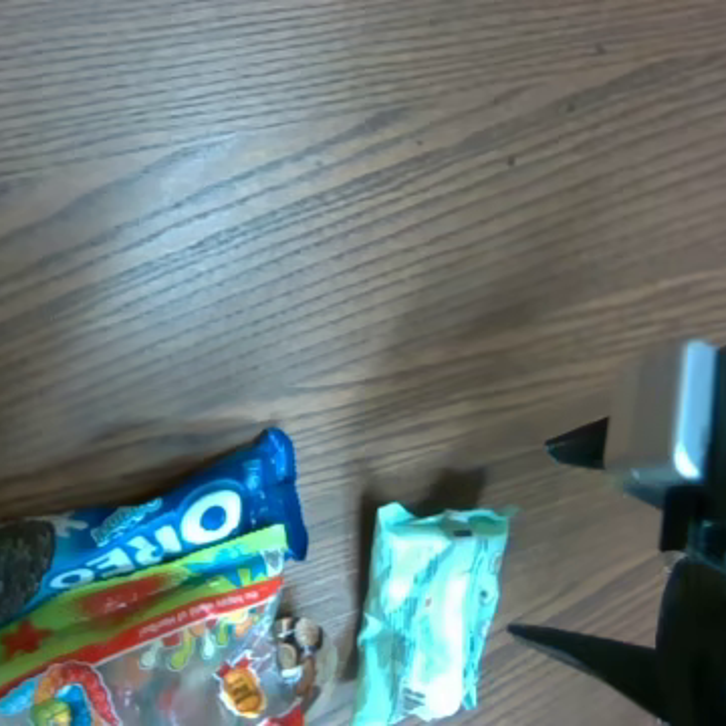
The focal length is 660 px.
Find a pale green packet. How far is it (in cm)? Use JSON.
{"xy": [436, 553], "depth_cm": 32.2}
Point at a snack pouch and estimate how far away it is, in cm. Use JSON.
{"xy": [39, 555], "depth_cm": 26.4}
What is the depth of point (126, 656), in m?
0.252
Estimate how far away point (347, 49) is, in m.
0.310
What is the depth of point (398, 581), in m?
0.322
